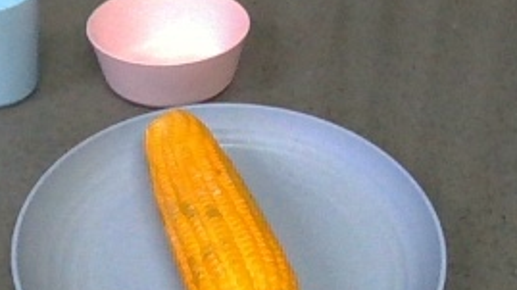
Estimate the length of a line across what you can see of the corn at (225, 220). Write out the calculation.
Actual size: about 4.7 cm
Opposite edges: (172, 247), (256, 205)
Size in the image = sqrt((256 - 172)^2 + (247 - 205)^2) = 94 px
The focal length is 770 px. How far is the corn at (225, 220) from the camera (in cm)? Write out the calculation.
Depth = focal length * actual size / size in the image = 770 * 4.7 / 94 = 38.5 cm
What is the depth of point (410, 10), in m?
0.677
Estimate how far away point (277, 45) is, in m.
0.623
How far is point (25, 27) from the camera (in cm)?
52.8
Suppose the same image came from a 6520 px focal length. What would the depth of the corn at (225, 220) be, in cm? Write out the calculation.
Depth = focal length * actual size / size in the image = 6520 * 4.7 / 94 = 326.0 cm
